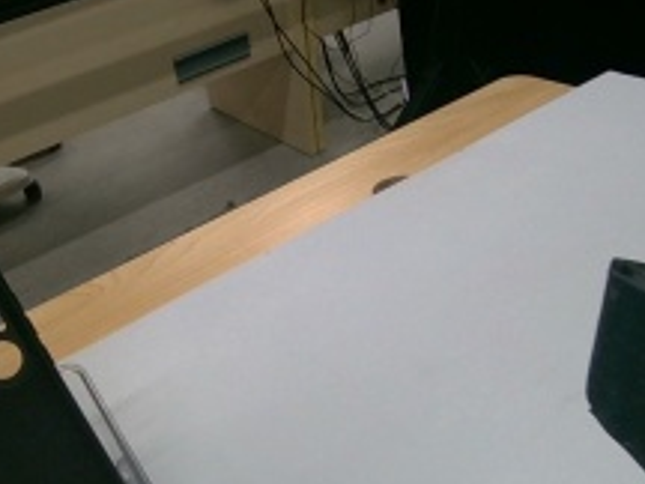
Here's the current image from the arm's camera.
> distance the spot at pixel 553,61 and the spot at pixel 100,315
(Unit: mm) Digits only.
1256
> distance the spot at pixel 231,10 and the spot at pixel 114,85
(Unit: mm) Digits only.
331
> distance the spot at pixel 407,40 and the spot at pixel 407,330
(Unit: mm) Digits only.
1246
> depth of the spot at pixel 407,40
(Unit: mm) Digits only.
1525
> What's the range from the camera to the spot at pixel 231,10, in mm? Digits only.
1516
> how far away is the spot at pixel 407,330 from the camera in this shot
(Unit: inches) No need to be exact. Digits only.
16
